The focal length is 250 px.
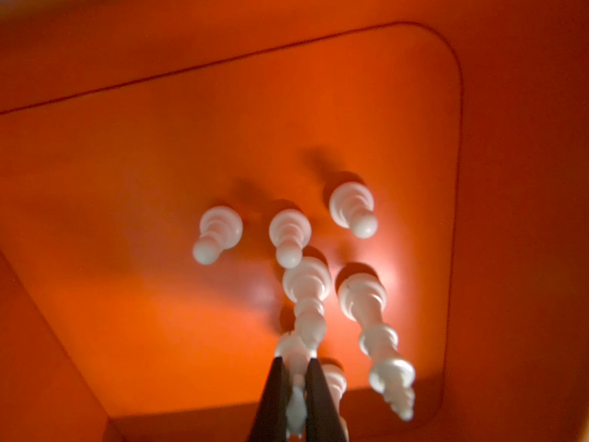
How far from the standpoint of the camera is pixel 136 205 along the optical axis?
9.4 centimetres

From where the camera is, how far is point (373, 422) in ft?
0.44

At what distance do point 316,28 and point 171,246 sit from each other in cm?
8.8

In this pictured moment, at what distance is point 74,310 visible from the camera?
4.39 inches

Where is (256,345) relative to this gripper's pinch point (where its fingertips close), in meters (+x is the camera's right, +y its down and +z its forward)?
(-0.017, 0.003, 0.024)

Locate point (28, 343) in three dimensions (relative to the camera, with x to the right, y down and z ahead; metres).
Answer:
(-0.115, 0.049, 0.105)

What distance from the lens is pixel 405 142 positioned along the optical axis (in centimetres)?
8.6

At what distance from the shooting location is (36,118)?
8.4cm

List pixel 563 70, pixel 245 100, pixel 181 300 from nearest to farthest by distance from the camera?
pixel 563 70 → pixel 245 100 → pixel 181 300

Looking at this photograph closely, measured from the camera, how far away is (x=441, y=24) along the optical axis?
0.07m

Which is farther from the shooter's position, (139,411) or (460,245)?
(139,411)

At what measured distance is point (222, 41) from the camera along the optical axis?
7.8cm

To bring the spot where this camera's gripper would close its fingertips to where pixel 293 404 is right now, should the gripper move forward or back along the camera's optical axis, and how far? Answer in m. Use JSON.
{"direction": "back", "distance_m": 0.019}

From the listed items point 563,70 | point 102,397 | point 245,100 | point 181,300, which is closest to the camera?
point 563,70

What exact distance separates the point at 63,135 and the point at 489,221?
0.14 meters

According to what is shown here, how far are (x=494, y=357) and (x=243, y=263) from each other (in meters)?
0.09

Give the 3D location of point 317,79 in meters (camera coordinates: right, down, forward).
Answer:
(0.007, -0.042, 0.080)

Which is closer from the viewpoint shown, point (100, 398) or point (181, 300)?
point (181, 300)

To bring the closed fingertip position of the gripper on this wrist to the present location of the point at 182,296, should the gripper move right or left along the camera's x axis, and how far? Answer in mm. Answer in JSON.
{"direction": "left", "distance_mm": 48}

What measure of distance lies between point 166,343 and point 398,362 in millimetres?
104

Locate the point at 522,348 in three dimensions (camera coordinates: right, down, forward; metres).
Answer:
(0.063, 0.033, 0.068)

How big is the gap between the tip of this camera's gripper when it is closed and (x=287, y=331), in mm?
21

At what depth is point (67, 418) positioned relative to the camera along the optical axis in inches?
4.51

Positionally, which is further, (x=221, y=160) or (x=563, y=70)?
(x=221, y=160)

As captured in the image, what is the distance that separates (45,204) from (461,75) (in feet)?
0.50

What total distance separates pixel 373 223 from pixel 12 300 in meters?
0.15

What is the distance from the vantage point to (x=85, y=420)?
0.12 metres
